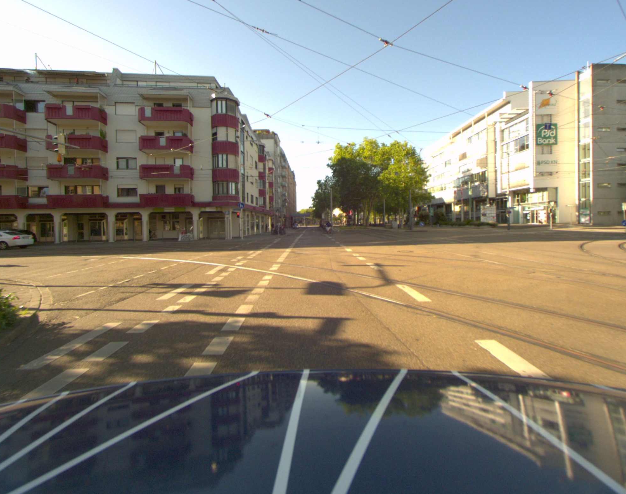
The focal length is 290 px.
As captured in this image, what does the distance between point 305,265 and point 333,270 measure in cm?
194

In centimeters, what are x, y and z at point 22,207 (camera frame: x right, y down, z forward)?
(-2750, -374, 2644)

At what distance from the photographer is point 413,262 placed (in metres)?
12.5

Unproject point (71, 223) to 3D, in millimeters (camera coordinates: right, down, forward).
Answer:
(-26897, -2698, 31452)

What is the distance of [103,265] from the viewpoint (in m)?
12.6

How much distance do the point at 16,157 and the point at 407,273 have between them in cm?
3720

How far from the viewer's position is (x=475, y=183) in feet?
227

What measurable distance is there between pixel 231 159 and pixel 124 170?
10570 mm

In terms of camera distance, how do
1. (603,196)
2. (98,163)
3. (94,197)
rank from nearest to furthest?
(94,197), (98,163), (603,196)

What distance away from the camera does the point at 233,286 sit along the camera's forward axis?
25.3ft

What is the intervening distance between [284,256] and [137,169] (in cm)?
2294

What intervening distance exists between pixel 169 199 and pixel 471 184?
69627mm

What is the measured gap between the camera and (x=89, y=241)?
30769 mm

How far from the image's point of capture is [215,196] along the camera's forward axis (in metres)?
29.0

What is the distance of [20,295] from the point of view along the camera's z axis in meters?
7.67

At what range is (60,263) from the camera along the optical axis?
1387 cm

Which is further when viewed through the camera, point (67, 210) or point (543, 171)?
point (543, 171)

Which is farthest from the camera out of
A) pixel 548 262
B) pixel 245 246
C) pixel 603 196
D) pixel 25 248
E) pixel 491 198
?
pixel 491 198

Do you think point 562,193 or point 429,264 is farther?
point 562,193

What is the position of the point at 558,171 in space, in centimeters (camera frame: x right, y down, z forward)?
(4230, -1317, 4983)

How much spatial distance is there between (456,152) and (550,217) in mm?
29709

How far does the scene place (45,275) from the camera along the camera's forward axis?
1077cm

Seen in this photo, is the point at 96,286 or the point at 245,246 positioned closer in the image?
the point at 96,286
